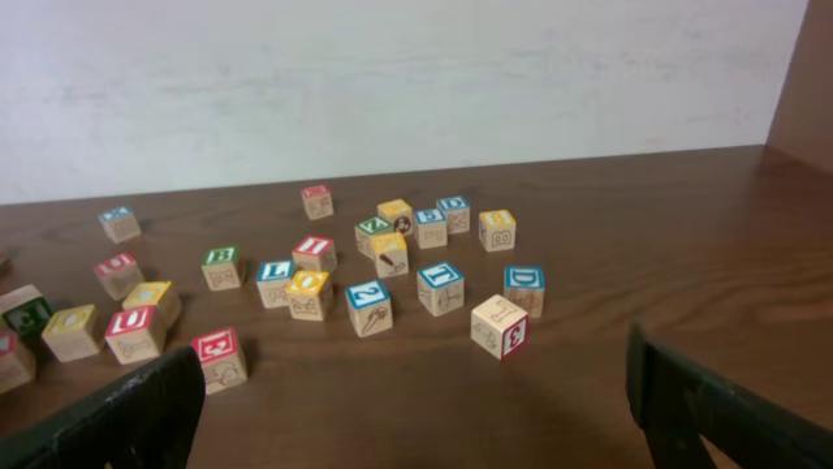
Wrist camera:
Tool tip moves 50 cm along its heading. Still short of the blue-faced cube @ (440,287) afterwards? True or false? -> false
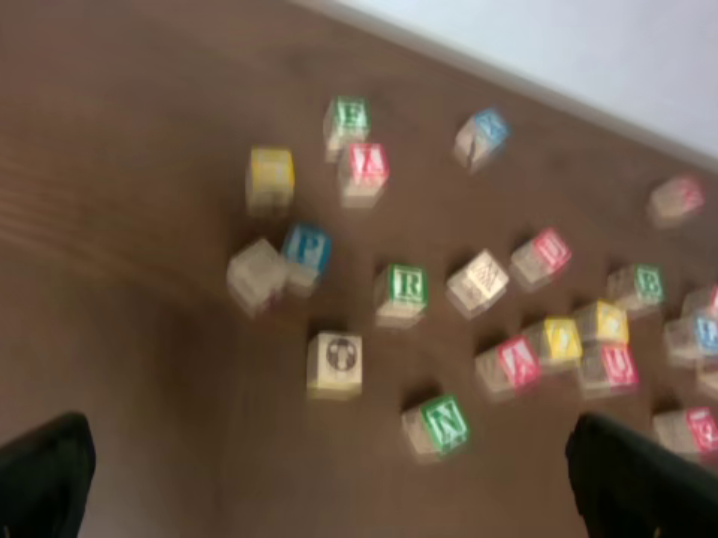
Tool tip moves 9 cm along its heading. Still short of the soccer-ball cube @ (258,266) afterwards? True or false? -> true
